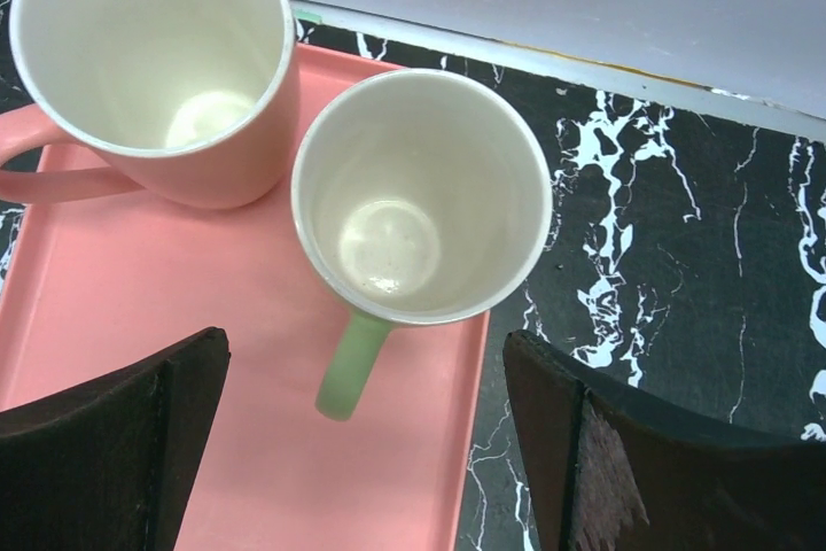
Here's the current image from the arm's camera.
[request] If a grasp were aimed at the exact centre of this view, on which side of the pink cup near [163, 79] would the gripper close, right or left?
[reply] Right.
[request] Would the pink cup near [163, 79] appear on the right or left if this photo were shown mirrored?
[reply] Right.
